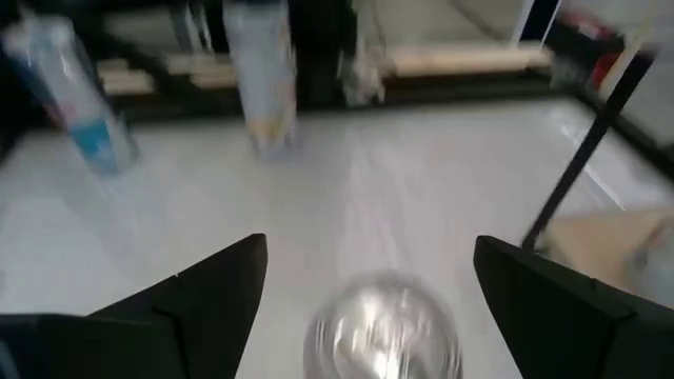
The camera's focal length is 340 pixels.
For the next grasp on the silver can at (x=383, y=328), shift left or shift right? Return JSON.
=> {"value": "right"}
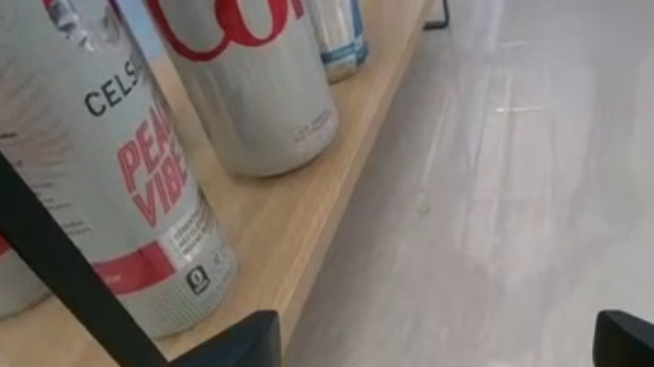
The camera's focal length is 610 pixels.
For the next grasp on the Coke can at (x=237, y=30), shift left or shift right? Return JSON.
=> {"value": "left"}
